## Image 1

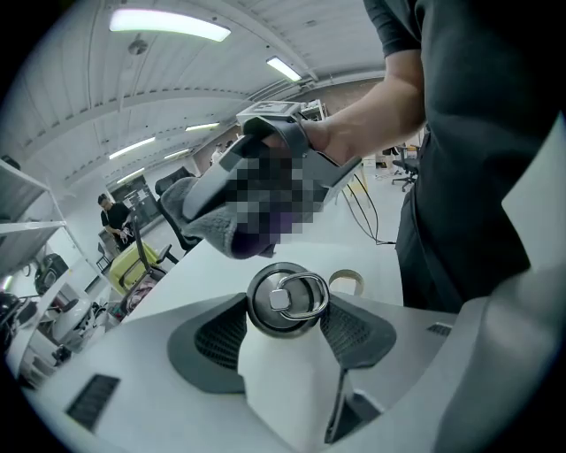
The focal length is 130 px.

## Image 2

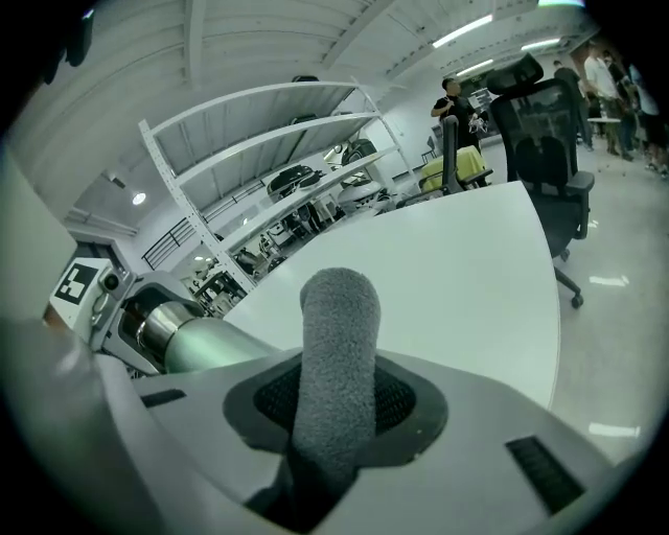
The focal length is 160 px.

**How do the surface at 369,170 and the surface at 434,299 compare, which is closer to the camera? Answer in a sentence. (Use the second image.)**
The surface at 434,299 is in front.

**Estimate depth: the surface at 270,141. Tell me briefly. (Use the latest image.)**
Somewhere near 84.4 cm.

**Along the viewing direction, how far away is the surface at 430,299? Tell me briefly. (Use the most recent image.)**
13.9 cm, roughly.

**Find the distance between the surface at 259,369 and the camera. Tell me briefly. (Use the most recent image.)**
Maybe 6.5 cm.

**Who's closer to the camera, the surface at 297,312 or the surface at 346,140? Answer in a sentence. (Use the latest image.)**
The nearer one is the surface at 297,312.

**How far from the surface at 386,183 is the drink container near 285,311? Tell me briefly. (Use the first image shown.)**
Estimated: 307.9 cm.

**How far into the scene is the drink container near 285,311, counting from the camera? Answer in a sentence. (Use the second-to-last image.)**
The drink container near 285,311 sits about 9.0 cm away.

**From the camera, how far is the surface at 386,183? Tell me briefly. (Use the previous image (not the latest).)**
218.0 cm, roughly.

